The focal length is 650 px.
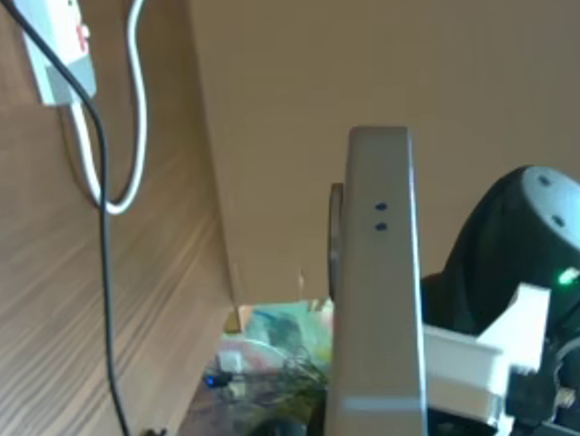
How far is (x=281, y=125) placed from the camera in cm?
92.1

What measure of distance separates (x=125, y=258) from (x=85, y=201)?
9.0cm

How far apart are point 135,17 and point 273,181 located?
328 mm

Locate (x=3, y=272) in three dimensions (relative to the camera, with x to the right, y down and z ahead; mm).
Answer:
(-185, 36, 449)

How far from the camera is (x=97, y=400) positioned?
22.14 inches

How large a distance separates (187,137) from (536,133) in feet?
1.55

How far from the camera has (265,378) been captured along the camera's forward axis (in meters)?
2.59

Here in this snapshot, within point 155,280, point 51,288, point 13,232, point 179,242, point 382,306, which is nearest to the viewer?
point 382,306

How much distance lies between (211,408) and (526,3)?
6.915ft

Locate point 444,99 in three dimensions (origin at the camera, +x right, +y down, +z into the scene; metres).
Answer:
(0.212, -0.161, 0.879)

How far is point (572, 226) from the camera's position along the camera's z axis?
0.842 feet

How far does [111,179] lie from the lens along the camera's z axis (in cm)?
62.3

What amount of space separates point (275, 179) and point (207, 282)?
0.581 ft

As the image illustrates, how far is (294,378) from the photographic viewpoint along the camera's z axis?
2.53 metres

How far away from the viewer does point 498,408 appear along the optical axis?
18.4cm

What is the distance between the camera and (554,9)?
823 millimetres

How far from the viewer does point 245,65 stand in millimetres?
899

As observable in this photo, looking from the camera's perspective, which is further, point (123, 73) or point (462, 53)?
point (462, 53)

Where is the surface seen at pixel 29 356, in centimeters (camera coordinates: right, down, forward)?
(-17.9, 9.7, 47.2)

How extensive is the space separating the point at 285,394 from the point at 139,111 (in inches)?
78.00

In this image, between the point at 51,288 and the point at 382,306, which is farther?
the point at 51,288

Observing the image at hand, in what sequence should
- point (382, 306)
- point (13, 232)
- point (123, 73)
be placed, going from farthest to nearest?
point (123, 73), point (13, 232), point (382, 306)

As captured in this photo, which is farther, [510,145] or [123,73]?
[510,145]
